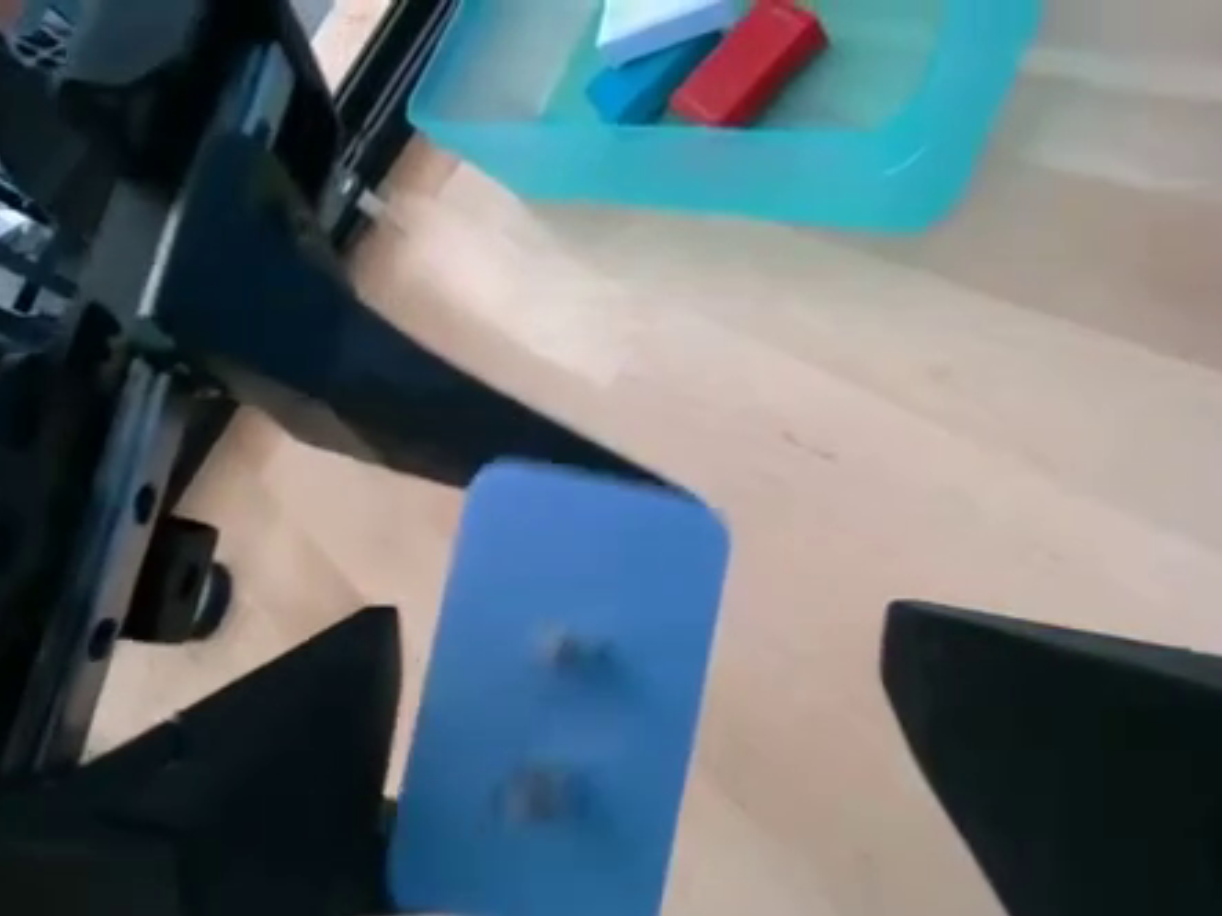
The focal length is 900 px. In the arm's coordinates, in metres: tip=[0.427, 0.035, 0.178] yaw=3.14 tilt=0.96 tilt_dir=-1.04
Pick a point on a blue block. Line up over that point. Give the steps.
Blue block: pixel (539, 798)
Spot straight below the gripper: (656, 645)
Error right in the picture ≈ -0.005 m
Error up in the picture ≈ -0.019 m
Picture right, in the arm's axes = (cos(yaw), sin(yaw)) = (cos(3.14), sin(3.14)) = (-1.000, 0.002)
Picture up, in the arm's axes = (-sin(yaw), cos(yaw)) = (-0.002, -1.000)
Move = error right × picture right + error up × picture up = -0.005 × (-1.000, 0.002) + (-0.019) × (-0.002, -1.000) = (0.005, 0.019) m
Target = tip + move = (0.427, 0.035) + (0.005, 0.019) = (0.432, 0.054) m
Distance to move = √(0.005² + 0.019²) = 0.01965 m
Already lined up (within 0.02 m)? 0.01965 < 0.02, so yes
